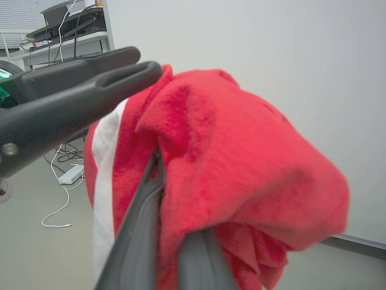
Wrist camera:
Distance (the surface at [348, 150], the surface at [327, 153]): 4.8 centimetres
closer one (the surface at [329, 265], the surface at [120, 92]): the surface at [120, 92]
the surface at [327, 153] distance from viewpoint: 58.9 centimetres
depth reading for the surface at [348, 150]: 56.6 centimetres
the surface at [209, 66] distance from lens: 62.6 centimetres
